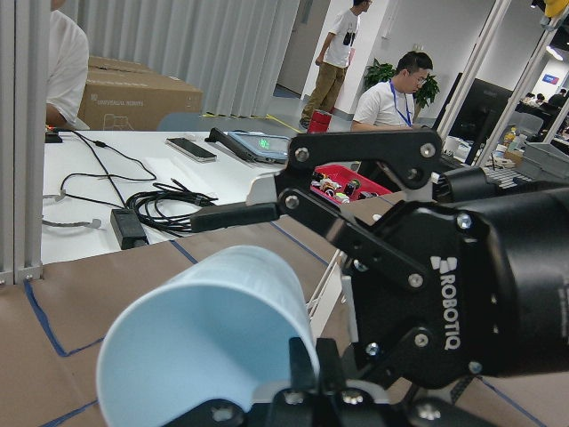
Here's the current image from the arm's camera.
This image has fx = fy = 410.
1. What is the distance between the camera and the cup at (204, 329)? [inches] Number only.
7.6
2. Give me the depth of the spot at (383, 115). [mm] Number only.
2692
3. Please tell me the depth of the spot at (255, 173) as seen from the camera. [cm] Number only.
132.3
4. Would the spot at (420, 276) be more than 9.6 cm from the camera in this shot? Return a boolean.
True
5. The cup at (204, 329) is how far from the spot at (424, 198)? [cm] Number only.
11.5
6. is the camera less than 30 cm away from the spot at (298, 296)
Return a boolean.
True
